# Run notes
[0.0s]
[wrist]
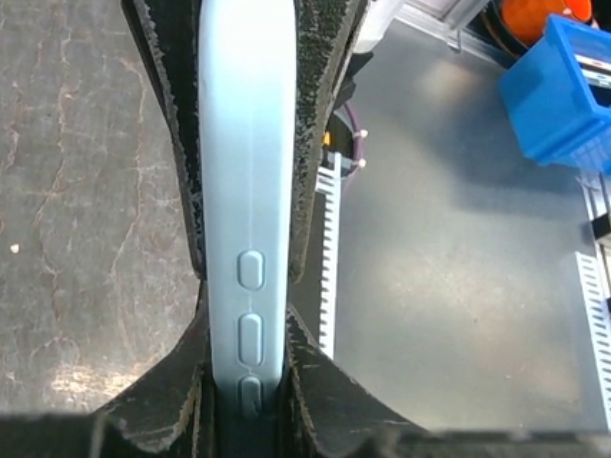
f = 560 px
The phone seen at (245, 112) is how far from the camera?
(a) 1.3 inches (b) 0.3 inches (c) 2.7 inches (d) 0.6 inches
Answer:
c
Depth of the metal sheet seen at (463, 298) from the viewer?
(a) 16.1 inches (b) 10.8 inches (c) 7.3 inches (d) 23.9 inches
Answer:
d
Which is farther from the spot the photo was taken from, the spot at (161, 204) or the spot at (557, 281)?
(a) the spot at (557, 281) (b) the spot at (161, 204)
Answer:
a
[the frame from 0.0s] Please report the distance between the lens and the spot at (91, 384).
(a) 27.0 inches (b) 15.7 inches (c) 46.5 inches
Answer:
b
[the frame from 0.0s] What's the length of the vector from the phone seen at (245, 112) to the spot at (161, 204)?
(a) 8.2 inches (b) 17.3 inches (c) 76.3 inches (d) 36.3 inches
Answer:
b
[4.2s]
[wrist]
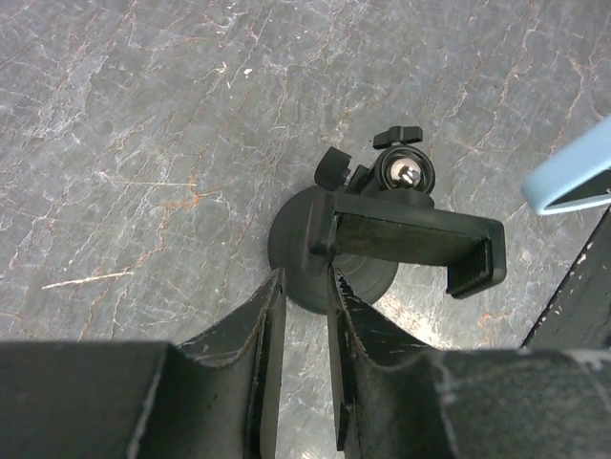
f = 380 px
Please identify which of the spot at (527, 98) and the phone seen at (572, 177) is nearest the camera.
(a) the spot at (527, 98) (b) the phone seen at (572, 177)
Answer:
b
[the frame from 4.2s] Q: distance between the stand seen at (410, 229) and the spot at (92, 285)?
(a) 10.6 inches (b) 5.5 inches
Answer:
a
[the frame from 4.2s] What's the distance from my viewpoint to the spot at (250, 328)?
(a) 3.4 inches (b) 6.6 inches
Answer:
a
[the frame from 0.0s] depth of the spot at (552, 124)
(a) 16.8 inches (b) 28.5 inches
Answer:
b
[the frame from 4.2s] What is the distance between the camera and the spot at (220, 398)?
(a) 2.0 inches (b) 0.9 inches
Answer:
a
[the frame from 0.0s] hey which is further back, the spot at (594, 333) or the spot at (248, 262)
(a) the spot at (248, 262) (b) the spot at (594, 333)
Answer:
b
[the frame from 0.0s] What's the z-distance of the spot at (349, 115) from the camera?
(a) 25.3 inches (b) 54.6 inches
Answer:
a
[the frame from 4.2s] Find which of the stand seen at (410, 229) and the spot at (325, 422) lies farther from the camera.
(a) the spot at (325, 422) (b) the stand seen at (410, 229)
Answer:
a
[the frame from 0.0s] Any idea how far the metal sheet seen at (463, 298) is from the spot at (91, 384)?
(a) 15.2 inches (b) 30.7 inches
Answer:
a
